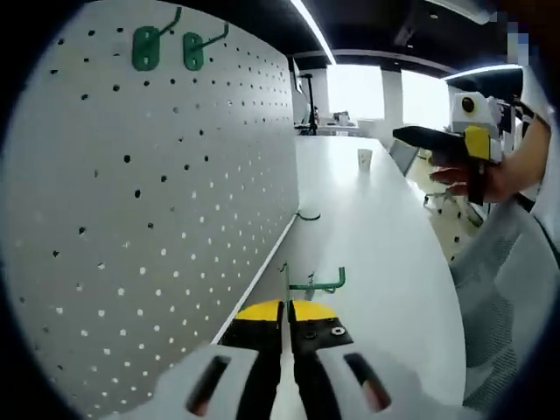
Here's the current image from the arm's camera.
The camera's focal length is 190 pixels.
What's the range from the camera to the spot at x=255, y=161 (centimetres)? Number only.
24.7

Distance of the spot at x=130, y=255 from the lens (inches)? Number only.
3.8

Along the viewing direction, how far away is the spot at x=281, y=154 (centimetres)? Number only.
32.9

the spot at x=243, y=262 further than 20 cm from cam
Yes

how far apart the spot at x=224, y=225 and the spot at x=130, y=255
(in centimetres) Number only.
11.5

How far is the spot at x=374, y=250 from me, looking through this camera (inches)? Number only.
12.5

